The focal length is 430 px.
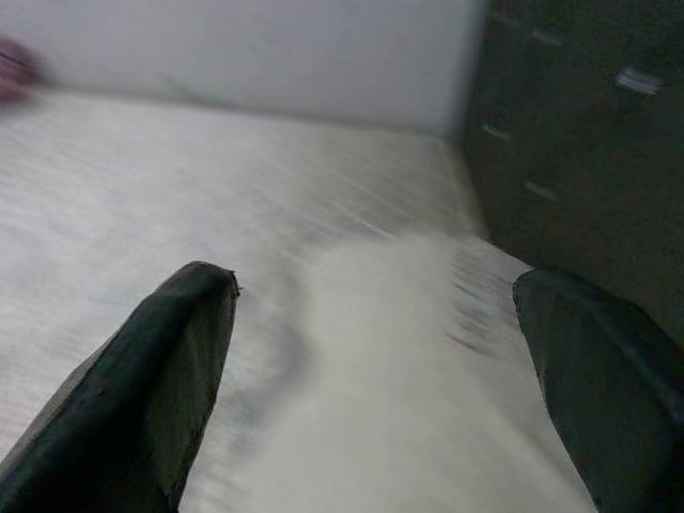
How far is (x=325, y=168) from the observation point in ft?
3.353

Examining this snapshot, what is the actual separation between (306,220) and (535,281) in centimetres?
74.9

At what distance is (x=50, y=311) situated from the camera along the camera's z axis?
1.943 feet

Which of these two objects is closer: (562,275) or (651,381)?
(651,381)

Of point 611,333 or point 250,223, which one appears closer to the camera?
point 611,333

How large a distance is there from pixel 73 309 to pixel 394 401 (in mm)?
496

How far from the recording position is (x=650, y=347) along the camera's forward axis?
67 mm

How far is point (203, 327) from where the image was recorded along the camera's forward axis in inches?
3.15

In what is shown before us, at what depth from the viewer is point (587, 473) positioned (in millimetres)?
78

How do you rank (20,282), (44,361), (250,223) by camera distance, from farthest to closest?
(250,223) → (20,282) → (44,361)

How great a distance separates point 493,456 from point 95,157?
100.0 cm

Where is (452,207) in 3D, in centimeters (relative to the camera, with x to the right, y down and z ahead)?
(23.0, -9.7, 92.3)

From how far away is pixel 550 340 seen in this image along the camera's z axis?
9.0 centimetres

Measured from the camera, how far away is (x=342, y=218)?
0.852 meters

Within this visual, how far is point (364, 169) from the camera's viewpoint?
3.392ft

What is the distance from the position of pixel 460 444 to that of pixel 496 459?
0.99 inches

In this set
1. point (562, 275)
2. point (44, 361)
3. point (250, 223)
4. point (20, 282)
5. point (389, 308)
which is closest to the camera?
point (562, 275)

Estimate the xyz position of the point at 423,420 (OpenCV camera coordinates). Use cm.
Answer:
(5.8, 12.1, 31.7)

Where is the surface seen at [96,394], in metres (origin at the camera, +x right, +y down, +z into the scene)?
(-0.033, 0.019, 0.057)

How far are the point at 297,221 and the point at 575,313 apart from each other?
2.500 ft

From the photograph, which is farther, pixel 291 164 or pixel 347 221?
pixel 291 164

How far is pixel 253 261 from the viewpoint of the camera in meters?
0.720

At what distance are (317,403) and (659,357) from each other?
27.5 cm
